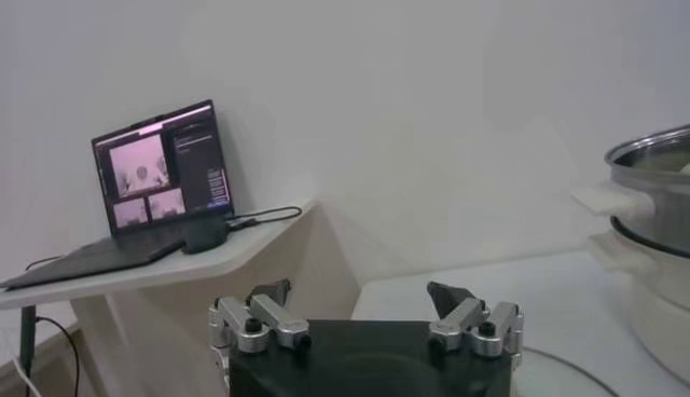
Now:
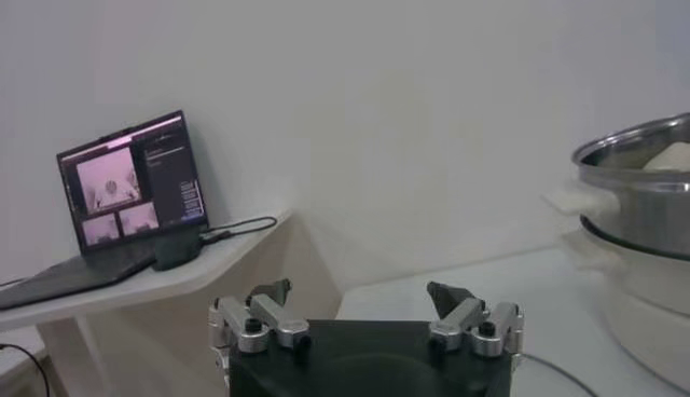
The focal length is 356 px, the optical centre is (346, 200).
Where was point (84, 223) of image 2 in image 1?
[115, 206]
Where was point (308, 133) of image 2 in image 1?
[334, 125]
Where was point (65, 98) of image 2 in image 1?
[101, 85]
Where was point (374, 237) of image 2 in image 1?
[395, 231]
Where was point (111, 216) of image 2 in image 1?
[141, 200]
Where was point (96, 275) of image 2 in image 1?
[126, 256]
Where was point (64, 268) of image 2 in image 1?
[95, 248]
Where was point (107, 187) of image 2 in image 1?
[138, 172]
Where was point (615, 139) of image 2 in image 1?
[651, 141]
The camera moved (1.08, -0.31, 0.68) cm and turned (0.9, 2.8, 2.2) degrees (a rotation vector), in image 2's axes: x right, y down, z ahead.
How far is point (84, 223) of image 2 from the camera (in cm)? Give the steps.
Match in image 1: (115, 206)
Lens distortion: small
Corrected for the turn = (115, 206) rotated by (-0.9, -2.8, -2.2) degrees = (90, 221)
Shift in x = 90 - 84 = 6 px, too small to triangulate
Depth by eye ~ 81.0 cm
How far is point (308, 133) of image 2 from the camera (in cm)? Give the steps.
Match in image 1: (334, 125)
Lens distortion: small
Corrected for the turn = (334, 125) rotated by (-0.9, -2.8, -2.2) degrees = (314, 131)
Shift in x = 314 - 308 = 6 px, too small to triangulate
Depth by eye ~ 71.7 cm
